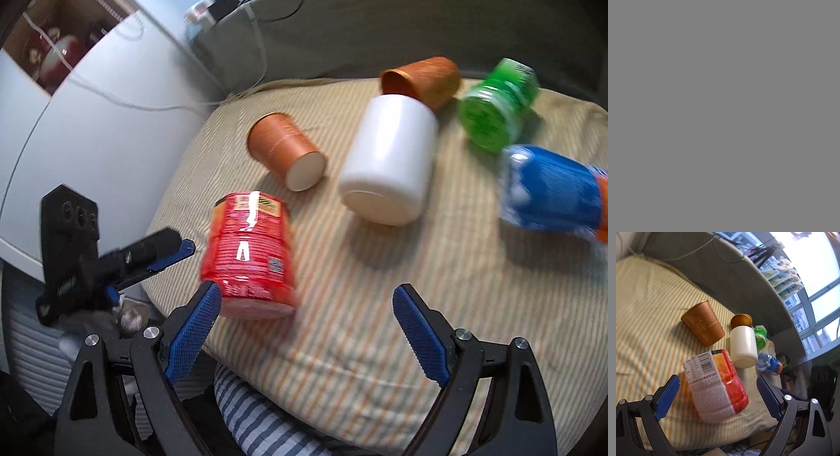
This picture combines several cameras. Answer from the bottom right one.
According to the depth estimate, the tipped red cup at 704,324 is 19.7 cm from the camera.
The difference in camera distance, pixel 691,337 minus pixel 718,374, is 9.3 cm.
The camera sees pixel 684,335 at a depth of 20.9 cm.
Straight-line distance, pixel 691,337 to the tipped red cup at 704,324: 4.9 cm.
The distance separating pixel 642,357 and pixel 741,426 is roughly 25.5 cm.
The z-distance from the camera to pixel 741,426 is 19.7 cm.
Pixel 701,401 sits 11.8 cm from the camera.
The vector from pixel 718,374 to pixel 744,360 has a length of 12.5 cm.
